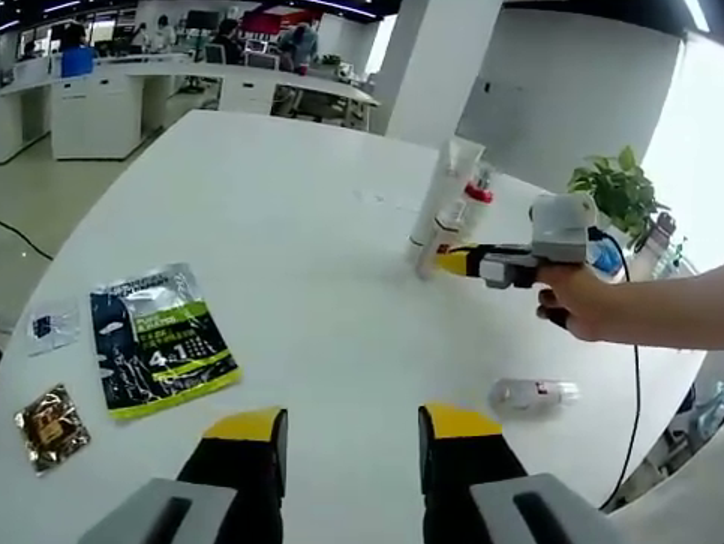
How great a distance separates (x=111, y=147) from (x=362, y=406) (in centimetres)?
266.9

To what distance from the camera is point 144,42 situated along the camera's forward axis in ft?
10.678

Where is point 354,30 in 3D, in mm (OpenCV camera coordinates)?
(-92, -4712, 4890)

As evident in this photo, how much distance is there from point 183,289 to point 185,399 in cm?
12.0

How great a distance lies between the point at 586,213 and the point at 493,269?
120mm

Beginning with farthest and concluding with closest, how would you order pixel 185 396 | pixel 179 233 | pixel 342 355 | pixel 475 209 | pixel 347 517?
1. pixel 475 209
2. pixel 179 233
3. pixel 342 355
4. pixel 185 396
5. pixel 347 517

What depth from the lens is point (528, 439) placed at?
0.826 feet

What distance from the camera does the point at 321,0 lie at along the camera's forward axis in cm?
432.5

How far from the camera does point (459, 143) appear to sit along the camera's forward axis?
1.167 feet

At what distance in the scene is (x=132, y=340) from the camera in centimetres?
21.3

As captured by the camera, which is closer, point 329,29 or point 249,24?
point 249,24

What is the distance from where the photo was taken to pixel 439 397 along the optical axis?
272mm

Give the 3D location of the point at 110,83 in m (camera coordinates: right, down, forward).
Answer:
(-1.817, -1.371, 1.435)

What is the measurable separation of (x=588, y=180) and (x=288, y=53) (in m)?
3.471

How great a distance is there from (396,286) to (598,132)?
2.688 metres

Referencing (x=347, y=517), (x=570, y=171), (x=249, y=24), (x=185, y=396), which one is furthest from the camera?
(x=249, y=24)

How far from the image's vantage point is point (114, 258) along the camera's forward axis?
0.277 metres

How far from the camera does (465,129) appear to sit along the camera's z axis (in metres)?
3.336

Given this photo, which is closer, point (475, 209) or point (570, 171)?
point (475, 209)

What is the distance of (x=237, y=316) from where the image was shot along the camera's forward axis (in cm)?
28.0

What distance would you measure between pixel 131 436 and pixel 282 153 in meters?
0.629

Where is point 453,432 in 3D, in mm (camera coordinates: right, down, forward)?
(30, 51, 89)
